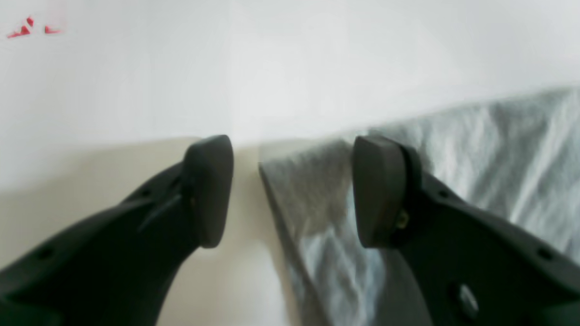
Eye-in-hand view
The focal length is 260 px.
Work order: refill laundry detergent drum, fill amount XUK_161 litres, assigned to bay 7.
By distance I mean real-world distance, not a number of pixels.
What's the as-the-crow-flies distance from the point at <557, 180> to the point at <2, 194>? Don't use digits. Twenty-five centimetres
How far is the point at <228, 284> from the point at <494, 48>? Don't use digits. Seventeen centimetres
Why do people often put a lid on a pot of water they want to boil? A lid traps heat and steam, so the water boils sooner.
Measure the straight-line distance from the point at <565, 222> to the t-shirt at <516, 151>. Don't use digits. Four centimetres
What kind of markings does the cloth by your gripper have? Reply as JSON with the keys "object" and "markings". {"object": "cloth", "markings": "pale streaks"}
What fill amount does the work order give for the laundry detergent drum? The work order gives a fill amount of XUK_161 litres.
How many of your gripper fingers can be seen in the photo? Two of your gripper fingers can be seen.
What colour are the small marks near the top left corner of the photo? The small marks near the top left corner are red.
